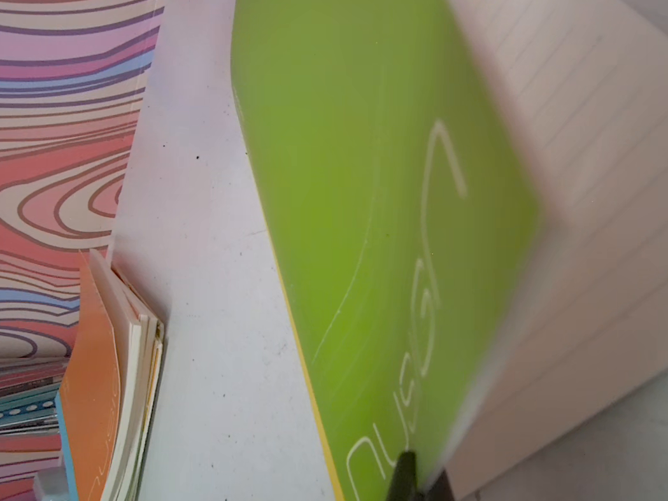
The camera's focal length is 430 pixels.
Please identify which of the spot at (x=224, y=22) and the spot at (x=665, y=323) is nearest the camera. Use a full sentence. Between the spot at (x=224, y=22) and the spot at (x=665, y=323), the one closer to the camera is the spot at (x=665, y=323).
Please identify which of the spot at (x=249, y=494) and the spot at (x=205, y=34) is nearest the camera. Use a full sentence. Between the spot at (x=249, y=494) and the spot at (x=205, y=34), the one closer to the camera is the spot at (x=249, y=494).
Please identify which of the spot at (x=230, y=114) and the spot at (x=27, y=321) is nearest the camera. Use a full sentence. Between the spot at (x=230, y=114) and the spot at (x=27, y=321), the one closer to the camera is the spot at (x=230, y=114).
